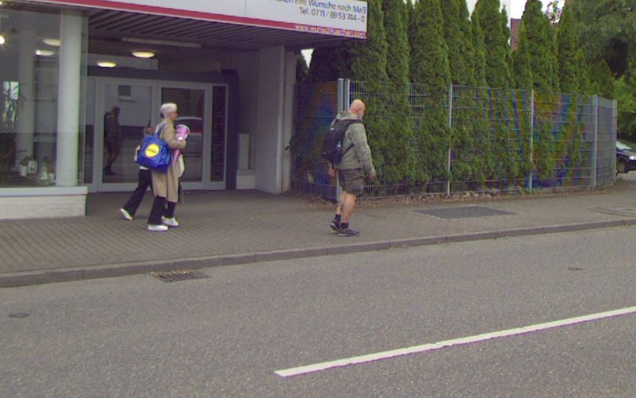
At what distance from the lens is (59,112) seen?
10240mm

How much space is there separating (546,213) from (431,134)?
2.77 m

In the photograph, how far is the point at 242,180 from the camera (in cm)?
1532

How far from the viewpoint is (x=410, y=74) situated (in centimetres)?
1383

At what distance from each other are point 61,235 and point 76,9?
337 centimetres

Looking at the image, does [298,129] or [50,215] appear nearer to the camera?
[50,215]

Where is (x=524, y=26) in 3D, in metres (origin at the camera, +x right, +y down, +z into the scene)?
(4.50, -3.62, 15.71)

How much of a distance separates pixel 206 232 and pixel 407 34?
660 centimetres

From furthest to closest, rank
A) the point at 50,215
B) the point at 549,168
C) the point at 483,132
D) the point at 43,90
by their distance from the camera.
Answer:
1. the point at 549,168
2. the point at 483,132
3. the point at 43,90
4. the point at 50,215

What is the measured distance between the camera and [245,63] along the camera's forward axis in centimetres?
1560

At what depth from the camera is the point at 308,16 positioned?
11.7 meters

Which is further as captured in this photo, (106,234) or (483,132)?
(483,132)

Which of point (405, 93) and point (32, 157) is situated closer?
point (32, 157)

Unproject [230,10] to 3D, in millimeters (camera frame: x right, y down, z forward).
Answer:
(-1330, -2758, 10873)

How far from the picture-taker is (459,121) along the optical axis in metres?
14.4

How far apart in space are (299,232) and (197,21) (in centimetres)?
411

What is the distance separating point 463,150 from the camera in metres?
14.6

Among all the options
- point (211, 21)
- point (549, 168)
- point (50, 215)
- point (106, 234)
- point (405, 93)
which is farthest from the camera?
point (549, 168)

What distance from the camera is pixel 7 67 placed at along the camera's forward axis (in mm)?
14098

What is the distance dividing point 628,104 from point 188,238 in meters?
37.5

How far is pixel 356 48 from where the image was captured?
42.9 ft

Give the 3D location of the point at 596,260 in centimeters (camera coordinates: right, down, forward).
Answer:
(315, 65, 846)

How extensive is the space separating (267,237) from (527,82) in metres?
8.83
